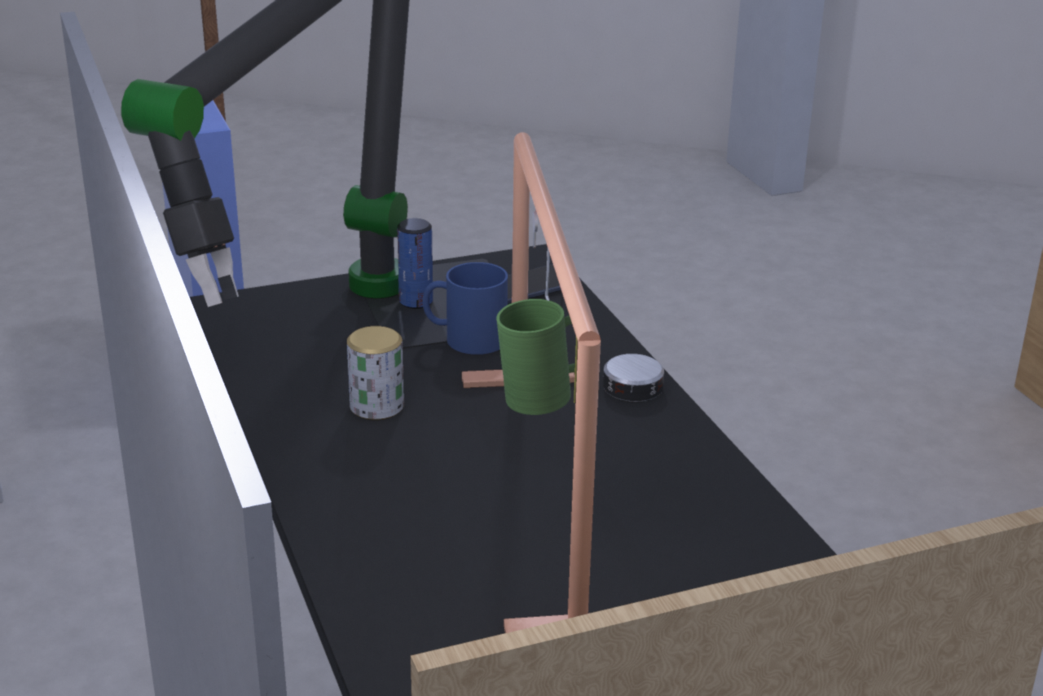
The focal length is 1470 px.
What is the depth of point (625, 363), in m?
2.082
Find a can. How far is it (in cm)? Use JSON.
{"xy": [633, 378], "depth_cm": 204.6}
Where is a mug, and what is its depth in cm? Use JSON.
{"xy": [471, 306], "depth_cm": 212.9}
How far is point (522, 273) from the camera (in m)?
2.012
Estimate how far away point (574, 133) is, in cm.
538.7
